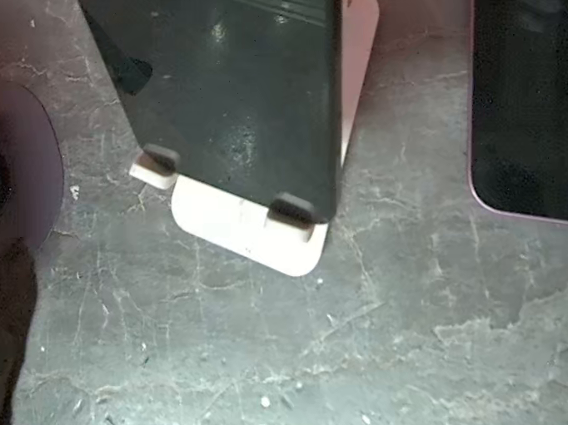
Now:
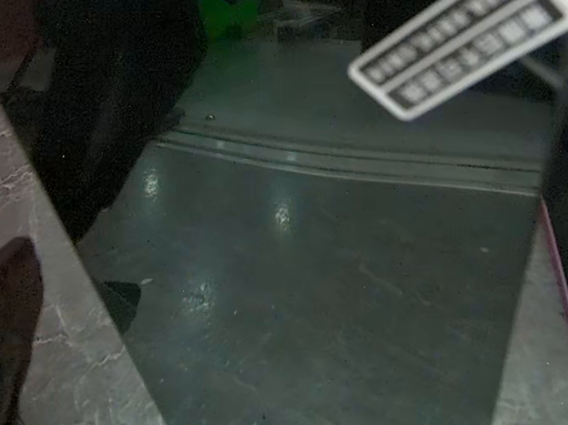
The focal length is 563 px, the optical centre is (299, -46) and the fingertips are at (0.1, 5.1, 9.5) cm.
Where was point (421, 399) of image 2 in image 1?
[307, 165]
